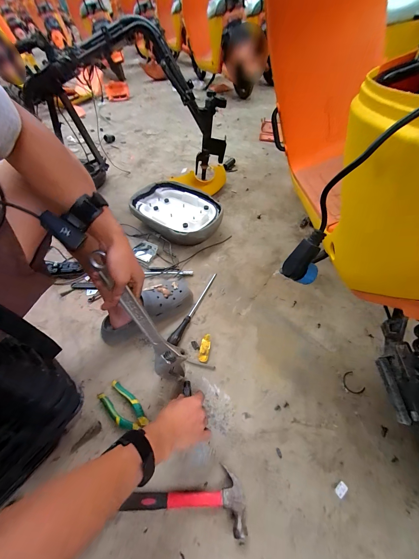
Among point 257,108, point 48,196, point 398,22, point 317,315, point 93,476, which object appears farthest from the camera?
point 257,108

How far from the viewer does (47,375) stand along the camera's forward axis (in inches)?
17.73

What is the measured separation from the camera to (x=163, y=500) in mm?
417

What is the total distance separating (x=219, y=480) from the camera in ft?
1.442

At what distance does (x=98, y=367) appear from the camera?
59.1 cm

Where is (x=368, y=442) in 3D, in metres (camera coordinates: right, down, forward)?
(0.333, 0.341, 0.477)

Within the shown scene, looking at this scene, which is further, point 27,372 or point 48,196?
point 27,372

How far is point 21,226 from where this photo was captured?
0.437m

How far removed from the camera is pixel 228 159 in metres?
1.291

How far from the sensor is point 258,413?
1.694 ft

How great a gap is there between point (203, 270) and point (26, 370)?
1.726ft

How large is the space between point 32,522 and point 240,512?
13.51 inches

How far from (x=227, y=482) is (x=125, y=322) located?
0.417 m

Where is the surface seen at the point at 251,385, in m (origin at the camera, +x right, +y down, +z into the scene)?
(0.104, 0.260, 0.557)

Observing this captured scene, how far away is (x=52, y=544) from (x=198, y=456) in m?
0.322

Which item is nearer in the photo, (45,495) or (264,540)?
(45,495)

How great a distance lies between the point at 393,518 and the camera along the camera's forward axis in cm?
40.8

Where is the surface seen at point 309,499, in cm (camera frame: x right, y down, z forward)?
(18.6, 40.9, 42.4)

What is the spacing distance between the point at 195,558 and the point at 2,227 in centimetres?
63.5

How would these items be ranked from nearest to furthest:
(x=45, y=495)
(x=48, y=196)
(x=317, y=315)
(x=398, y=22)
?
(x=45, y=495), (x=48, y=196), (x=317, y=315), (x=398, y=22)

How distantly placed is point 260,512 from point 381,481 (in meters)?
0.243

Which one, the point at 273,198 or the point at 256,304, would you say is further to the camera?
the point at 273,198

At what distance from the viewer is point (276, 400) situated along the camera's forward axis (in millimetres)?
533
